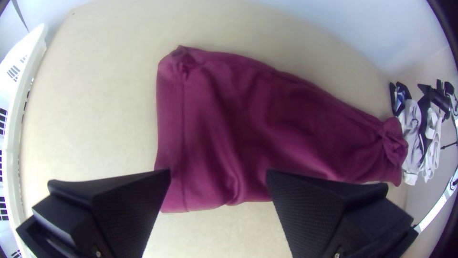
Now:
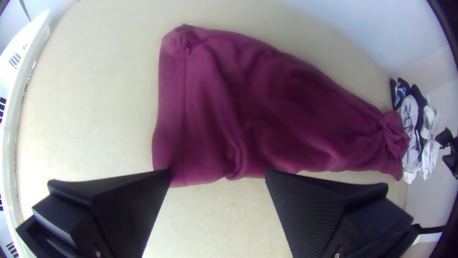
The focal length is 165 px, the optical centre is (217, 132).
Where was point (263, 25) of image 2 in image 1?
[261, 40]
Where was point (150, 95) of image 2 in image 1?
[149, 123]
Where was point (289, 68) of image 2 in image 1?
[287, 89]
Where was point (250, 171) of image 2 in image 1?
[248, 196]
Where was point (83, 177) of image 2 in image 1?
hidden
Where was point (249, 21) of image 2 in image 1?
[247, 37]
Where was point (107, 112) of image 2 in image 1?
[108, 139]
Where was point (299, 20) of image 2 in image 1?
[298, 31]
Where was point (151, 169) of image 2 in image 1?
hidden
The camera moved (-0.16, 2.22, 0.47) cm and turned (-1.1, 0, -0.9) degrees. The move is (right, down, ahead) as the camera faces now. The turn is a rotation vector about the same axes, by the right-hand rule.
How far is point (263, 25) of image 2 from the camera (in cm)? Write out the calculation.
In image 1: (261, 40)
Lens distortion: too large to triangulate
Depth by eye ≈ 20.6 cm
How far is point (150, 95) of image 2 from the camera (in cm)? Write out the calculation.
In image 1: (149, 123)
Lens distortion: too large to triangulate
Depth by eye ≈ 14.7 cm
